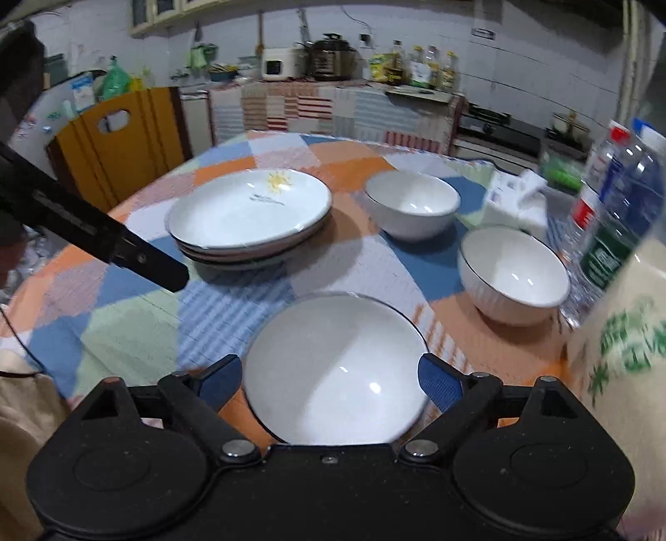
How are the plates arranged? The plates are stacked on top of each other.
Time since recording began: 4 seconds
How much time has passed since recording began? 4 seconds
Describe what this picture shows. A black gripper is at a bowl on a table with a patchwork cloth, with more bowls, stacked plates and plastic bottles around it and a kitchen behind.
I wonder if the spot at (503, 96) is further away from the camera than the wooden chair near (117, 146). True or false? True.
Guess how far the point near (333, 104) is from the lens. 1275 millimetres.
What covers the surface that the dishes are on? The dishes are on a colorful patchwork-patterned tablecloth.
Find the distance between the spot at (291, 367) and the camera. 224 millimetres.
